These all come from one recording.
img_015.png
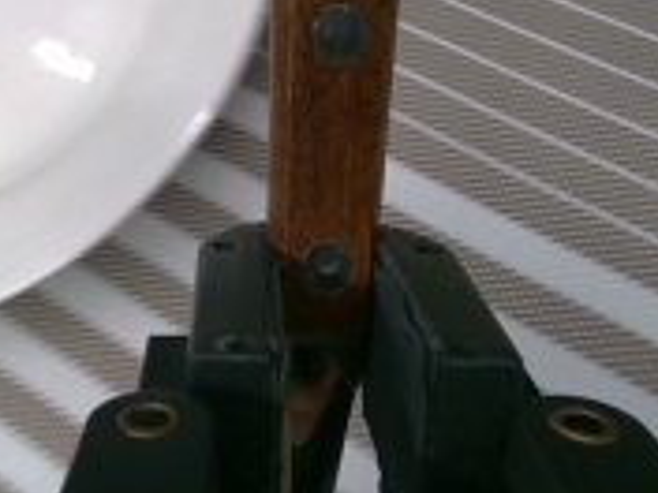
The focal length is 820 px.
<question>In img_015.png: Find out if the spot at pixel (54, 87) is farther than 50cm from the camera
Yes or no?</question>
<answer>No</answer>
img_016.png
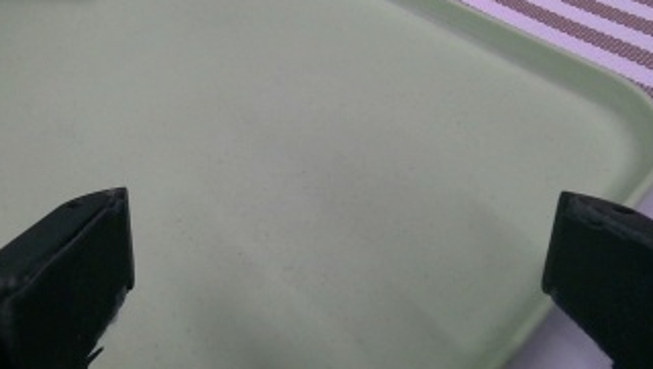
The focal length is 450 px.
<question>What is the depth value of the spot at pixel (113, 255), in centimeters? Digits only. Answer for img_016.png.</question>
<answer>7.5</answer>
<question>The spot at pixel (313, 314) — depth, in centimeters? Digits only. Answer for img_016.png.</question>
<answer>13.1</answer>
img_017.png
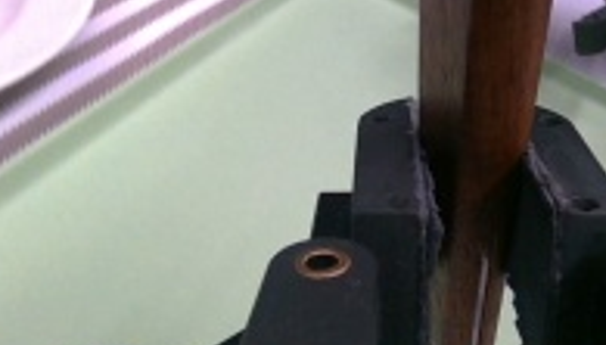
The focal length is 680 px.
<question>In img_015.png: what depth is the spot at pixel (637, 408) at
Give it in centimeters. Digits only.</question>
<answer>19.4</answer>
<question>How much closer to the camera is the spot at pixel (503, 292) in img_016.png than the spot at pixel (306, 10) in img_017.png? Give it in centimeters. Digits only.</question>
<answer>27.5</answer>
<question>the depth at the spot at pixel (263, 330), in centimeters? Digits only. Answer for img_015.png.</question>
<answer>7.6</answer>
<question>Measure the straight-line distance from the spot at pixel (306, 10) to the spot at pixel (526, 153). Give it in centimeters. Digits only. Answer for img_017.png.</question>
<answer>33.8</answer>
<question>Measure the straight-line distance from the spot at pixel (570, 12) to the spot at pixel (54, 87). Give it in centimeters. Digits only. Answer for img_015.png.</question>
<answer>14.6</answer>
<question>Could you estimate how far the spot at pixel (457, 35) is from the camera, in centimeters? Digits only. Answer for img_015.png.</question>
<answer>23.0</answer>
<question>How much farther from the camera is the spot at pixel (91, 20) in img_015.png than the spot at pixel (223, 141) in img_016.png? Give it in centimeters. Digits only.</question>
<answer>6.4</answer>
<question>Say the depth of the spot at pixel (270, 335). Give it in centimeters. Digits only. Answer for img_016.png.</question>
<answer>12.7</answer>
